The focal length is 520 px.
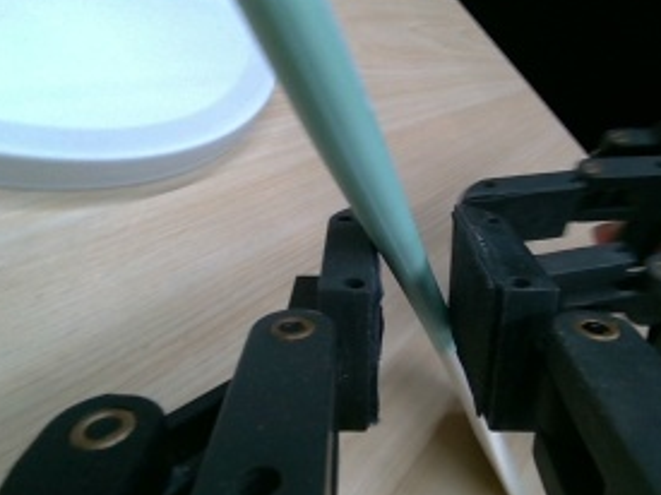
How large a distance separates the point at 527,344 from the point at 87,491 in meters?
0.062

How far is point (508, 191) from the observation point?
149mm

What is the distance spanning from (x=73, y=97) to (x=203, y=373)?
8.6cm

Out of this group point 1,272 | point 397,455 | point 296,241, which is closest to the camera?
point 1,272

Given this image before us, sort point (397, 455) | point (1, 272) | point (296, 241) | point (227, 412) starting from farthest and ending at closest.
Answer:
point (296, 241) > point (397, 455) > point (1, 272) > point (227, 412)

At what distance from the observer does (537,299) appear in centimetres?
7.8

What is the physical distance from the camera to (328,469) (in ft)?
0.171

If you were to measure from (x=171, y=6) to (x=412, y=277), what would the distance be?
16.1 centimetres

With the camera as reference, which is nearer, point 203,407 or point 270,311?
point 203,407

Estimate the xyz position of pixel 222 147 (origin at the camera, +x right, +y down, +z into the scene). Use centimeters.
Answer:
(-3.6, -3.4, 18.3)

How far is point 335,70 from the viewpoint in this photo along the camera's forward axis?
0.063 metres

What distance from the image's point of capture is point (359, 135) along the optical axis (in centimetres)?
7.2

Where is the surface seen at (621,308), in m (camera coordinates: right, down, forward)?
(0.080, 0.017, 0.137)

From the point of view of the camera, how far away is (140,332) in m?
0.138

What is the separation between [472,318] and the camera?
0.093m

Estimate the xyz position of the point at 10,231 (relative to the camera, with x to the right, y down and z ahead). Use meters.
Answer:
(-0.077, -0.004, 0.134)

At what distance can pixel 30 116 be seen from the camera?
14.3 centimetres

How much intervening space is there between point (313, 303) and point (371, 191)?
0.081ft

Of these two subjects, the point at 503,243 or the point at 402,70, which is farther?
the point at 402,70

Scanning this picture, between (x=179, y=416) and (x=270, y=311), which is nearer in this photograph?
(x=179, y=416)

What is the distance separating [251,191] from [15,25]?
0.081 m

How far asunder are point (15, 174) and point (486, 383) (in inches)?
4.84

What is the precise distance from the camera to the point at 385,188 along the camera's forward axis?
3.22 inches
